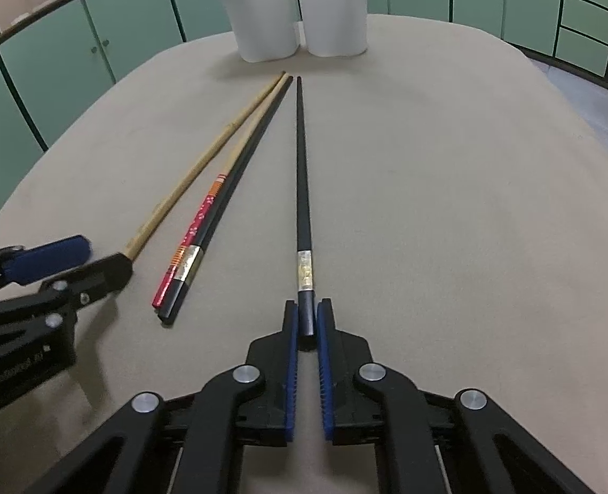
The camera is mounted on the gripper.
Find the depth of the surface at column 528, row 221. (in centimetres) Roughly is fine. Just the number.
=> 14
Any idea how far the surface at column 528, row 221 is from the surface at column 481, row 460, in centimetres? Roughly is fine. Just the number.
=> 13
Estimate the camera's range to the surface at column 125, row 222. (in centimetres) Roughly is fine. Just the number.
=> 18
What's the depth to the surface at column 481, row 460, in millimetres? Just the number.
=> 48
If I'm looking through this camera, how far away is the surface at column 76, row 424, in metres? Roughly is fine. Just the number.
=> 0.10
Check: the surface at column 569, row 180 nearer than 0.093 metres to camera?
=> No
